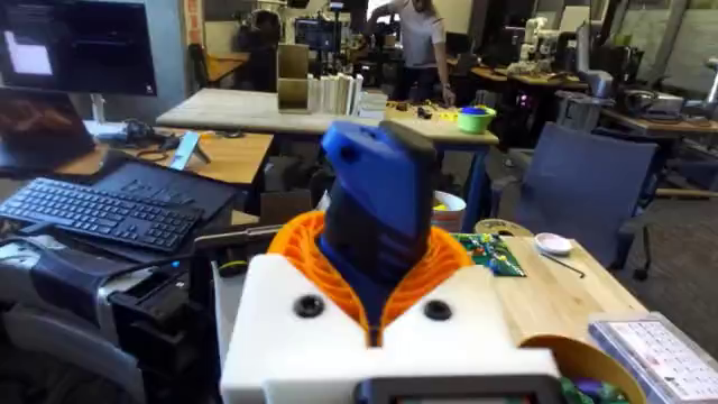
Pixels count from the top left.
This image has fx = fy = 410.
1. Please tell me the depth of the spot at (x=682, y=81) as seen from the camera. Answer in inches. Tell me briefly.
In this image, the depth of the spot at (x=682, y=81) is roughly 186.2 in.
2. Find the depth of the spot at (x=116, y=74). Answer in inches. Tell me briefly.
The camera sees the spot at (x=116, y=74) at a depth of 58.1 in.
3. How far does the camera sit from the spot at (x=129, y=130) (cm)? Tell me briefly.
Measured from the camera, the spot at (x=129, y=130) is 167.5 cm away.
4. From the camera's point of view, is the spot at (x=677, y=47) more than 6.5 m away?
No.
